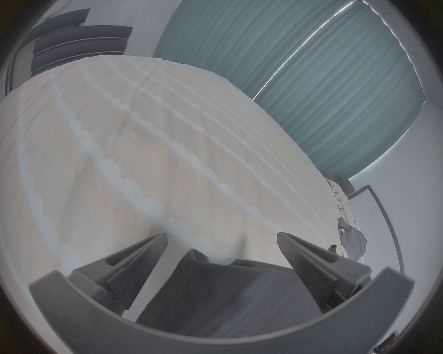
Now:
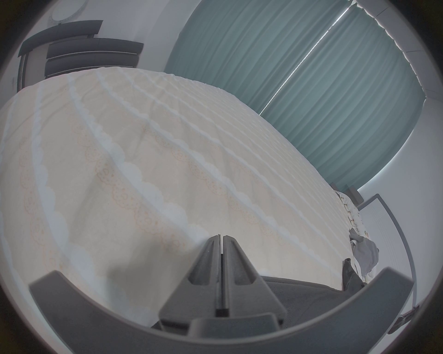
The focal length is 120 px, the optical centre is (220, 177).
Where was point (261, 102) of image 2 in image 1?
[255, 87]
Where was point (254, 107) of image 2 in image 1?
[247, 91]
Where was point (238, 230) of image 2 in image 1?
[219, 223]
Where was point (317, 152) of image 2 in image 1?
[311, 139]
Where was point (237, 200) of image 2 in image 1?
[219, 192]
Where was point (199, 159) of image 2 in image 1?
[181, 151]
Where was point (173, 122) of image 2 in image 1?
[155, 112]
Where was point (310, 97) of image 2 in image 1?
[306, 83]
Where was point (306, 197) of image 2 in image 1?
[295, 186]
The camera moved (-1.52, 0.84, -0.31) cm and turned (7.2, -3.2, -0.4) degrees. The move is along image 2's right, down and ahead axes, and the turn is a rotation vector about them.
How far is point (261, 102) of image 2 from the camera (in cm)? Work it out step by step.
In image 1: (255, 87)
Lens distortion: too large to triangulate
Depth by eye ≈ 119.1 cm
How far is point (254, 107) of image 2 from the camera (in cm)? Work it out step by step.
In image 1: (247, 91)
Lens distortion: too large to triangulate
Depth by eye ≈ 125.3 cm
